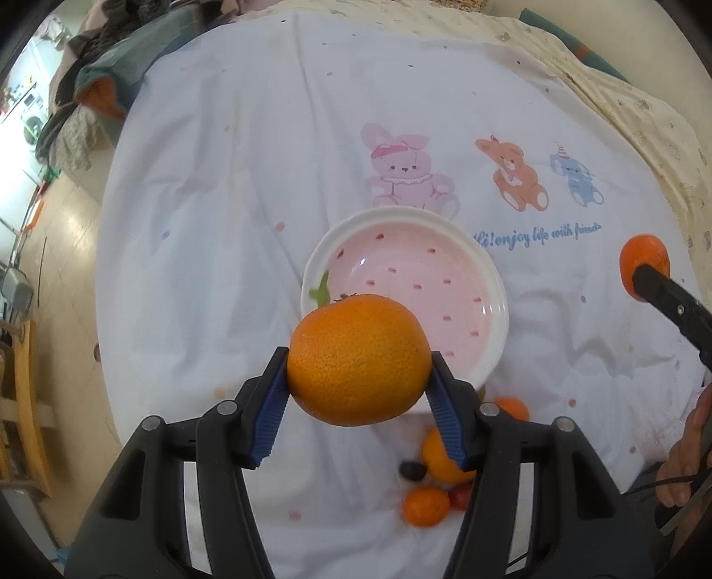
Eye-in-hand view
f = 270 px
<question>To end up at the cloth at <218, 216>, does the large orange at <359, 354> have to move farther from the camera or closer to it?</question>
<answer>Farther</answer>
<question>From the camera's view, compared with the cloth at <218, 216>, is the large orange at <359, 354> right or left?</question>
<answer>Right</answer>
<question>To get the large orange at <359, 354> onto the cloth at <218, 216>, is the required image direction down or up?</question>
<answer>Up</answer>
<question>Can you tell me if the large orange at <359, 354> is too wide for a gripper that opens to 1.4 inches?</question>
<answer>Yes</answer>
